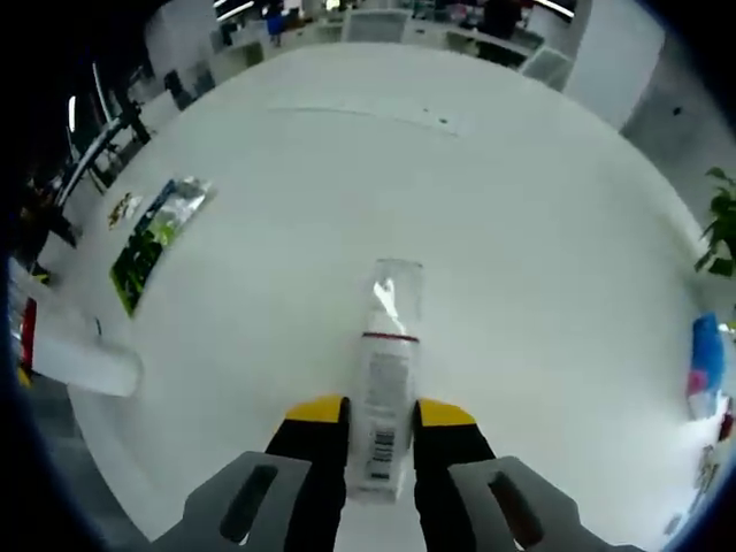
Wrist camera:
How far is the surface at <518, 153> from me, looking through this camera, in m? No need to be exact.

0.22 m

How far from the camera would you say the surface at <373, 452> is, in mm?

86 mm

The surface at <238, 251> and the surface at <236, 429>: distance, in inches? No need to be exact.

5 in

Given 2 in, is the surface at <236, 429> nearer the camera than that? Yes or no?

No

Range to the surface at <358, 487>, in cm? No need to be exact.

8 cm

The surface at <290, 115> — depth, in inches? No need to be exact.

10 in

